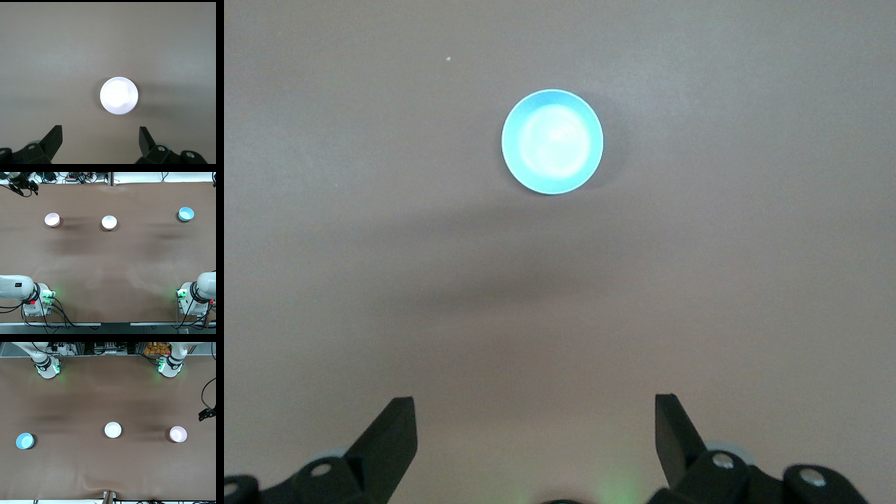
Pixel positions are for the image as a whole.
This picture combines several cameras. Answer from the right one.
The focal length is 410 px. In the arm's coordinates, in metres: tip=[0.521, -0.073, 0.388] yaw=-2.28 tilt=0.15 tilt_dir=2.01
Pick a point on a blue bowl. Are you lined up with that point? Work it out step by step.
Blue bowl: at (551, 142)
Where the gripper would land: (569, 225)
Offset right in the image ≈ -0.021 m
Offset up in the image ≈ 0.109 m
Image right, in the arm's axes = (cos(yaw), sin(yaw)) = (cos(-2.28), sin(-2.28)) = (-0.651, -0.759)
Image up, in the arm's axes = (-sin(yaw), cos(yaw)) = (0.759, -0.651)
Move = offset right × image right + offset up × image up = -0.021 × (-0.651, -0.759) + 0.109 × (0.759, -0.651) = (0.096, -0.055) m
New position = tip + move = (0.521, -0.073) + (0.096, -0.055) = (0.617, -0.128) m
Length of the move = √(0.096² + (-0.055)²) = 0.111 m
Lined up (within 0.02 m)? 0.111 ≥ 0.02, so no
